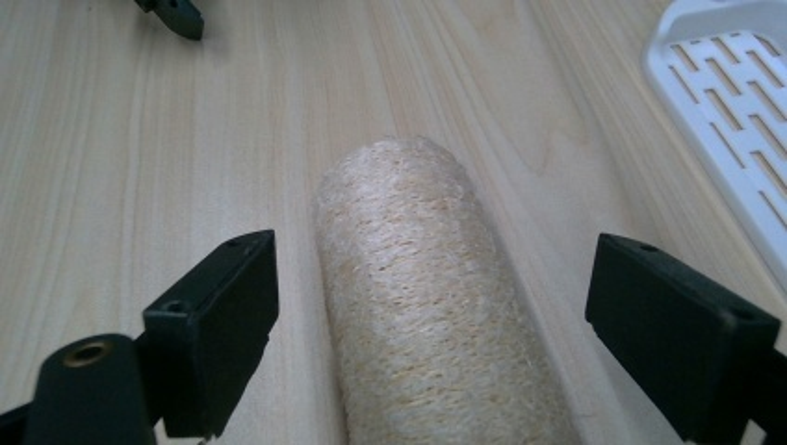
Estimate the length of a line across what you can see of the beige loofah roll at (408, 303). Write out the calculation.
True size ≈ 4.4 cm
Opposite edges: (331, 317), (513, 285)
Size in pixels = √((513 - 331)² + (317 - 285)²) = 185 px
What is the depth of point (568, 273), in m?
0.13
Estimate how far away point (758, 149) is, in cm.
15.0
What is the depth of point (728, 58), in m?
0.17
